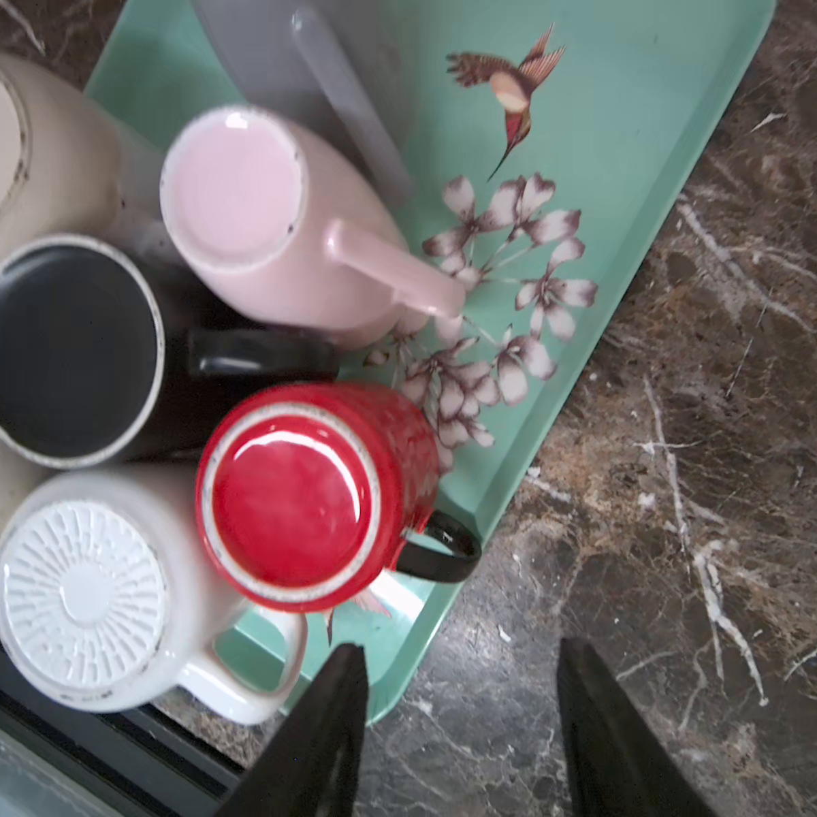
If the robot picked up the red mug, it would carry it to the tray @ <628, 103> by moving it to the right in the frame.
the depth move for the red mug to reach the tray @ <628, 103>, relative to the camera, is farther
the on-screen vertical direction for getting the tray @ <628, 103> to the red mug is down
